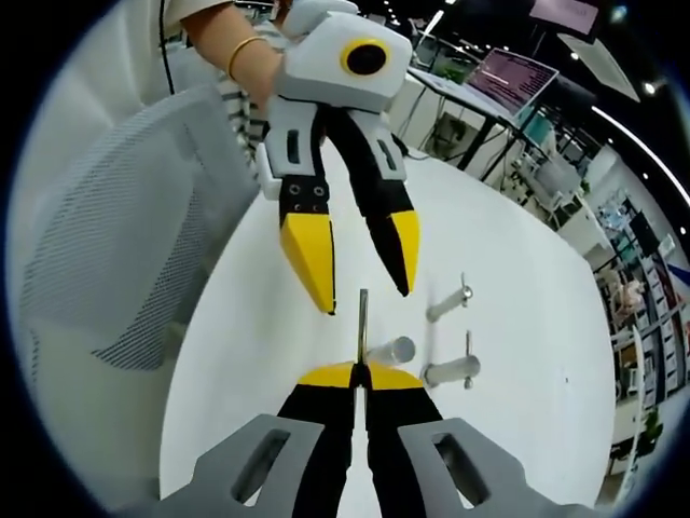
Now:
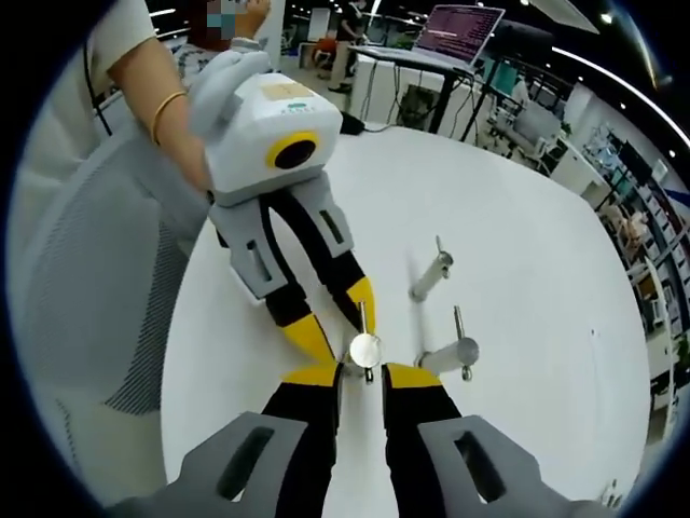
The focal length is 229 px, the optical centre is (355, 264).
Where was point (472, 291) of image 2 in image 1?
[475, 322]
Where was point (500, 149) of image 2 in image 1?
[517, 194]
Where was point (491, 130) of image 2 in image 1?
[512, 173]
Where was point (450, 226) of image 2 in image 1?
[466, 262]
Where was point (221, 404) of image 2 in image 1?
[245, 380]
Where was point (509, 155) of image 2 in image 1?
[524, 202]
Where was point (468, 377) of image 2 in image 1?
[469, 386]
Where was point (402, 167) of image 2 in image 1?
[435, 200]
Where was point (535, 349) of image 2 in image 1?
[516, 382]
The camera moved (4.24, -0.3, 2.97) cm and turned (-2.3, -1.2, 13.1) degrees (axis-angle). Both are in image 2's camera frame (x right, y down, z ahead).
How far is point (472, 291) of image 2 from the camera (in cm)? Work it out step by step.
In image 1: (475, 322)
Lens distortion: too large to triangulate
Depth ≈ 22.7 cm
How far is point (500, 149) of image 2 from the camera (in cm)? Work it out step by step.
In image 1: (517, 194)
Lens distortion: too large to triangulate
Depth ≈ 215.0 cm
